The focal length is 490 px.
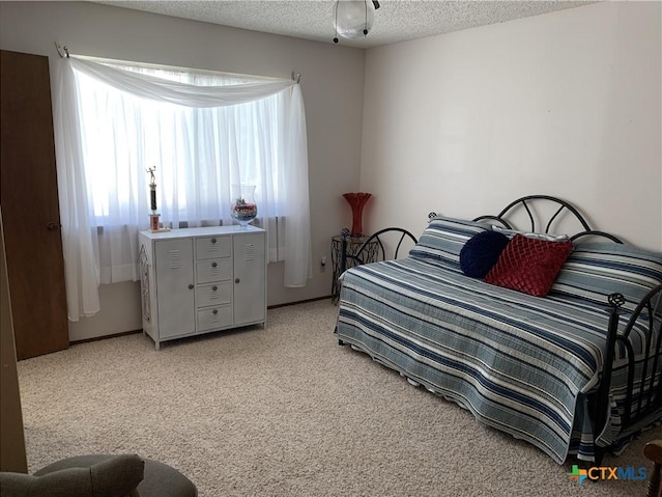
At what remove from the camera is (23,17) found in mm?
3168

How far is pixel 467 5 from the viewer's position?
125 inches

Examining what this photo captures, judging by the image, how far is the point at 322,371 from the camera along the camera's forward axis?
3309 mm

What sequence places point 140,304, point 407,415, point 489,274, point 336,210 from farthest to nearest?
point 336,210
point 140,304
point 489,274
point 407,415

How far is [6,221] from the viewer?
319 centimetres

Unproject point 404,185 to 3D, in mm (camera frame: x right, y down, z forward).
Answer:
(676, -581, 4501)

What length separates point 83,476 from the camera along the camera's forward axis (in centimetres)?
108

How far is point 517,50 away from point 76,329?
12.5ft

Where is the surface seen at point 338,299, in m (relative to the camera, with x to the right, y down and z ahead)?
(0.07, 0.51, 4.91)

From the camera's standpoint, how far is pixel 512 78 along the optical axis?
3544 millimetres

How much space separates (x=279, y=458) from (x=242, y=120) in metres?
2.75

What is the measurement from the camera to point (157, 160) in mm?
3770

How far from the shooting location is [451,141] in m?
4.04

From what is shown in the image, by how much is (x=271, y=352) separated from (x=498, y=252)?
5.80 ft

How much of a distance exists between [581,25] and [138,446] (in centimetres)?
357

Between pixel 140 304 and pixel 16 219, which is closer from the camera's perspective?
pixel 16 219

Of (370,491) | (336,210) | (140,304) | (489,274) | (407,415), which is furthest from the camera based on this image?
(336,210)

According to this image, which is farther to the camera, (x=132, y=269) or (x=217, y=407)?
(x=132, y=269)

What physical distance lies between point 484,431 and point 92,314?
2795 mm

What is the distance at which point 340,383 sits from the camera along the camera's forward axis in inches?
124

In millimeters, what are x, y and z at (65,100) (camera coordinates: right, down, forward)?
(-1787, -998, 3297)

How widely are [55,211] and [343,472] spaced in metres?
2.57
